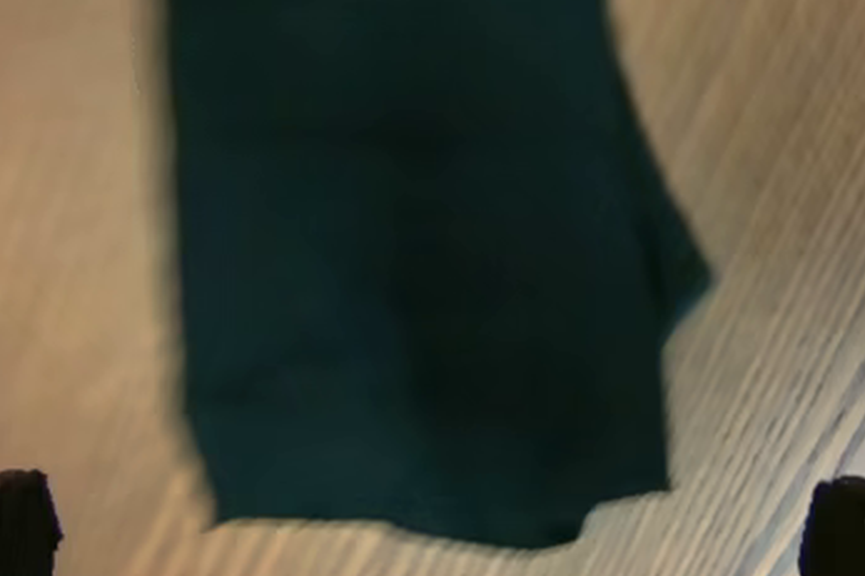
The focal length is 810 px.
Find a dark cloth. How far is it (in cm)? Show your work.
Pixel: (400, 178)
Edges: (172, 178), (649, 152)
Apparent size = √((649 − 172)² + (178 − 152)²) = 478 px
Real size ≈ 14.4 cm
Distance from the camera = focal length × real size ÷ apparent size = 810 × 14.4 ÷ 478 = 24.4 cm
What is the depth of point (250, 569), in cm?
25.2
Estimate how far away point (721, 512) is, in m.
0.23
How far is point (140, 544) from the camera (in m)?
0.26
